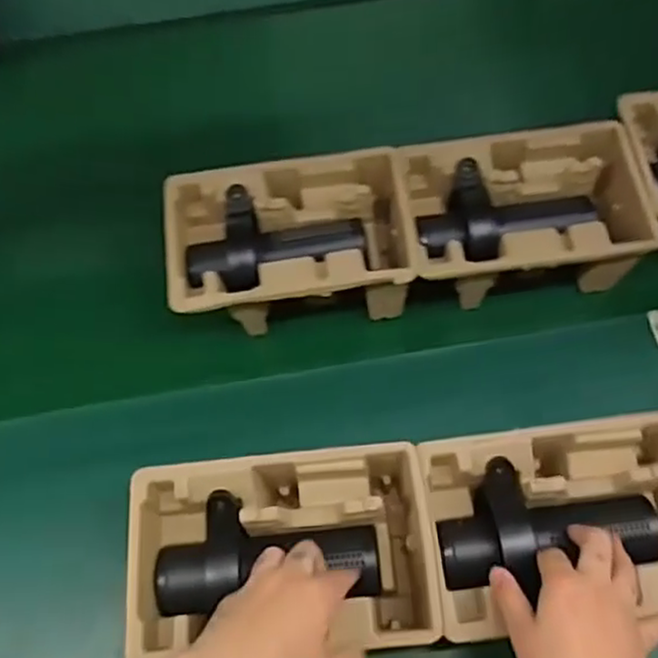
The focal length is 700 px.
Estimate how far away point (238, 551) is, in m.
0.511
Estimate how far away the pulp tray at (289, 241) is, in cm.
69.2
